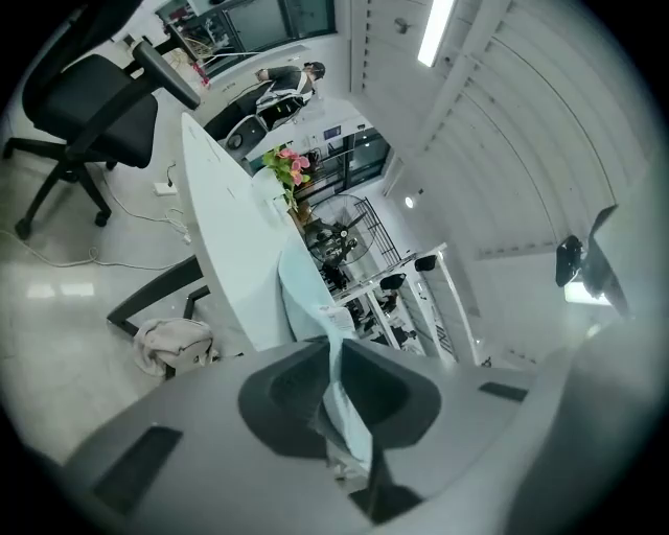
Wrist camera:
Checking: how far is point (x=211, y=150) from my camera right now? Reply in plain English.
20cm or so.
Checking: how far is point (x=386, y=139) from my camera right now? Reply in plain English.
224cm or so.
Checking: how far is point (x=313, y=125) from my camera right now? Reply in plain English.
269cm or so.
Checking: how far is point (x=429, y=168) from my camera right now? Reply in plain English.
206cm or so.
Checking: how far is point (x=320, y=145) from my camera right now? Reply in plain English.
337cm or so.
